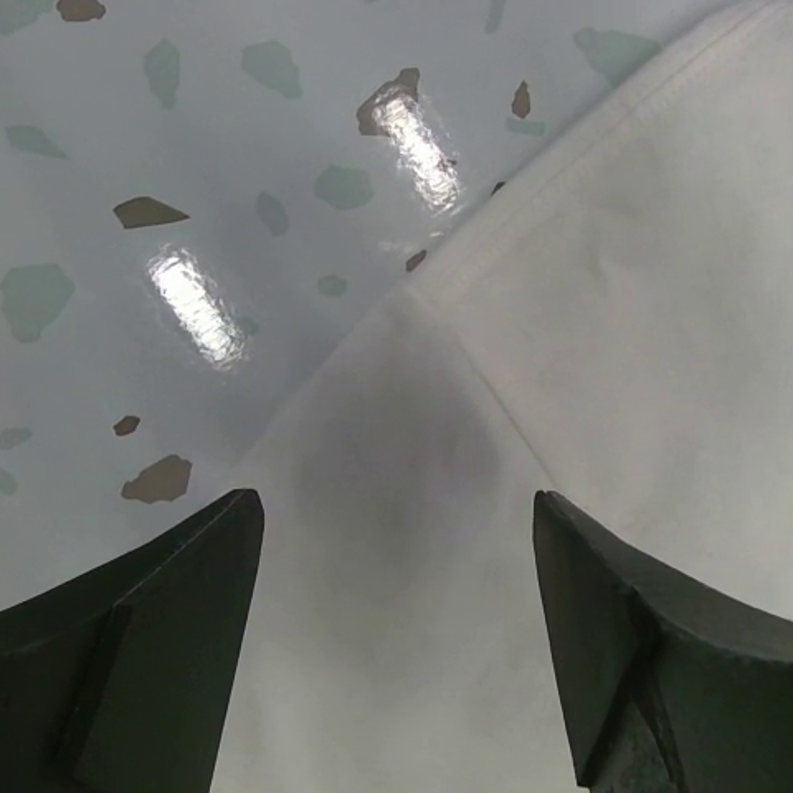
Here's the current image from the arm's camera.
Measured sideways from the fingers, the position of the cloth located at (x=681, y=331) is 0.08 m right.
The cloth is at a depth of 0.18 m.
